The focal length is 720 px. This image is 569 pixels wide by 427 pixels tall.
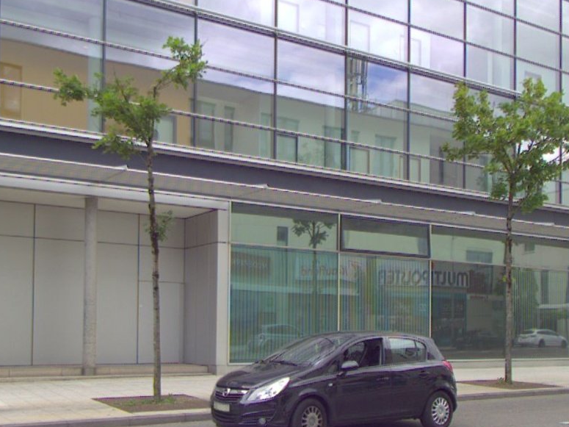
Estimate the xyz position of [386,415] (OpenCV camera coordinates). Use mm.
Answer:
(1486, 2832, 10475)

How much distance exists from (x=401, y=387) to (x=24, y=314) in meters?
10.5

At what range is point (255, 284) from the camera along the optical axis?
159ft

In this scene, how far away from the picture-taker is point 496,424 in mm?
10873

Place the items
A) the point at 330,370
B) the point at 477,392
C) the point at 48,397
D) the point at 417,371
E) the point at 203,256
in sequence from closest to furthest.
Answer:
the point at 330,370, the point at 417,371, the point at 48,397, the point at 477,392, the point at 203,256

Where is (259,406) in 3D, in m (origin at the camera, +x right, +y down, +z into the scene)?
(-0.33, 2.42, 9.25)

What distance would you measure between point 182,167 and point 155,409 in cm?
782

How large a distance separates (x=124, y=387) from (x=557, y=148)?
38.9 feet

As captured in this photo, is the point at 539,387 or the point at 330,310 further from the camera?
the point at 330,310

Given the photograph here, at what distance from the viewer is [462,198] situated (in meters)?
23.8

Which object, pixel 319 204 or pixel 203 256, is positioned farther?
pixel 319 204

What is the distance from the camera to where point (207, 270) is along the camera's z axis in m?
18.6

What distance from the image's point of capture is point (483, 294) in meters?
61.8

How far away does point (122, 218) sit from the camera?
62.5 ft

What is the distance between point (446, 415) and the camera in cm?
1091

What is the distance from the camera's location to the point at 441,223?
23813mm

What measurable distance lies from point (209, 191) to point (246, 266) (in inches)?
1177

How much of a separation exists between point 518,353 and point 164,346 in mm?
12515

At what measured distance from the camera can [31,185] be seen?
51.9 ft

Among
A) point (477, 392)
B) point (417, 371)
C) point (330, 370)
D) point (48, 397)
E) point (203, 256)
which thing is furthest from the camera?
point (203, 256)

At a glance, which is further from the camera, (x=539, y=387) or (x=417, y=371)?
(x=539, y=387)

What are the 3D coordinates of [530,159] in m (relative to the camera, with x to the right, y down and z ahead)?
(5.92, -1.20, 18.49)

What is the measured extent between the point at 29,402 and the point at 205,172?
7961mm
